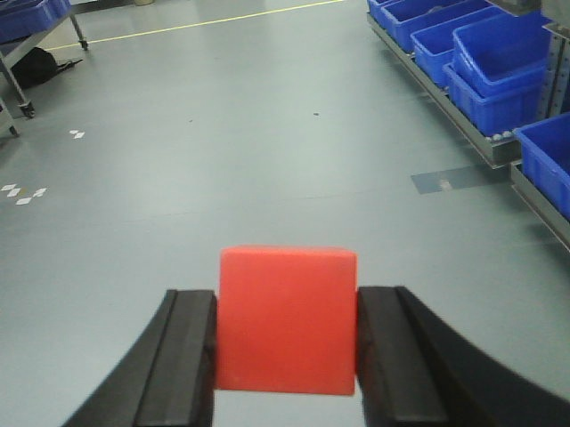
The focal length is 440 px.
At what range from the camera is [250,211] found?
1.753m

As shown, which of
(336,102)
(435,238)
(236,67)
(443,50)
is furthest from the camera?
(236,67)

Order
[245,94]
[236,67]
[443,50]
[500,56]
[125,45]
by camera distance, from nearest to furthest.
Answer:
[500,56] → [443,50] → [245,94] → [236,67] → [125,45]

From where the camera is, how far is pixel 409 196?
1686 millimetres

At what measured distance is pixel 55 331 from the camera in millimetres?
1427

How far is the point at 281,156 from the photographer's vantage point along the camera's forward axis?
80.23 inches

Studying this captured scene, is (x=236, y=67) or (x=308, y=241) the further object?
(x=236, y=67)

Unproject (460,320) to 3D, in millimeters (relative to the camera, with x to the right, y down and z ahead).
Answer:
(493, 343, 1244)

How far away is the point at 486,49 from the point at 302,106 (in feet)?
3.292

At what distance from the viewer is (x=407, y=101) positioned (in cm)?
225.6

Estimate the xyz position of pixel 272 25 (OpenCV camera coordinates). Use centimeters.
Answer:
(-9.5, -140.9, 359.3)

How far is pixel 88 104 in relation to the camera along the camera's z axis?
2.866 m

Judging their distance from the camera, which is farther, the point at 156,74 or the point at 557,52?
the point at 156,74

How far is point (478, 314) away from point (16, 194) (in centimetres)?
205.5

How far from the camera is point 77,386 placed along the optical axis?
1260mm

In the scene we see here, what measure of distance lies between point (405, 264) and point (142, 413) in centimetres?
142.0

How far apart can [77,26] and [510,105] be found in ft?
11.357

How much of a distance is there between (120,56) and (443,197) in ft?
9.602

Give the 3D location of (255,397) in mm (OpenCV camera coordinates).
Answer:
(-76, 532, 1185)

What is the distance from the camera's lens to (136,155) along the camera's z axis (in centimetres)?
224.4

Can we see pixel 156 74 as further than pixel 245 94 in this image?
Yes

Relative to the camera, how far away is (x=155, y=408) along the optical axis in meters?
0.082

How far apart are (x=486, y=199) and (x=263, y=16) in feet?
9.367
